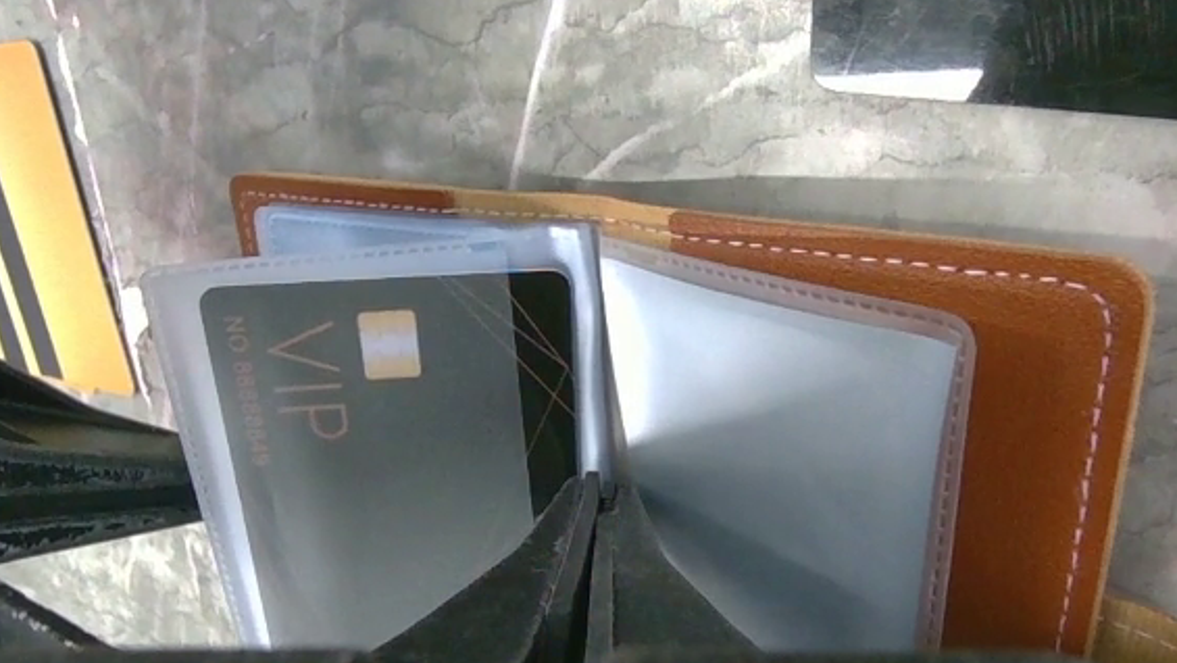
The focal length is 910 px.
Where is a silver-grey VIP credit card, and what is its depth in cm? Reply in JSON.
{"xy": [394, 380], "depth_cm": 13.8}
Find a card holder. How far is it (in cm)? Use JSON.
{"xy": [1050, 305], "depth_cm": 9.8}
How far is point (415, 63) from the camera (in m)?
0.15
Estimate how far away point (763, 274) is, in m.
0.12
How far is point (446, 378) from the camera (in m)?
0.14
